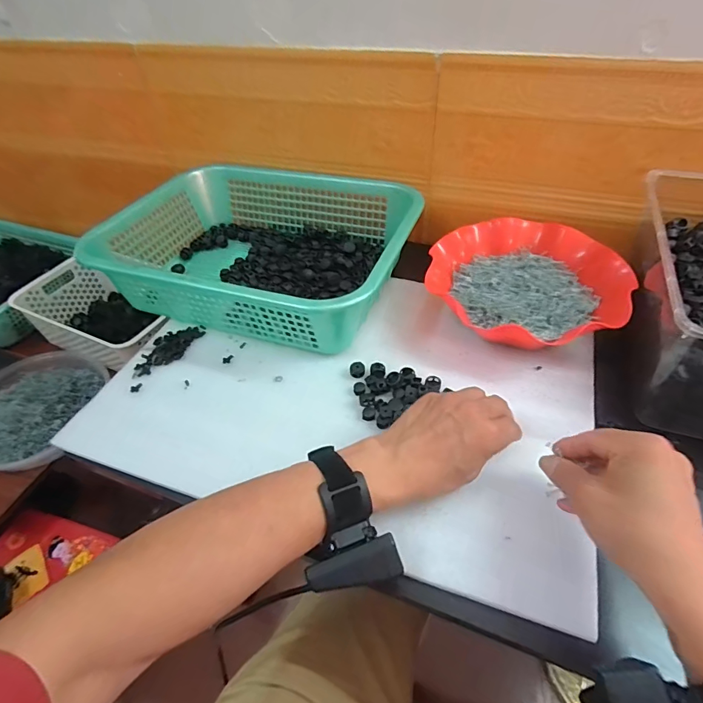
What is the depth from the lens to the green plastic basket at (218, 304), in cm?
59.9
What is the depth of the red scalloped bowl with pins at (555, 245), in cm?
54.3
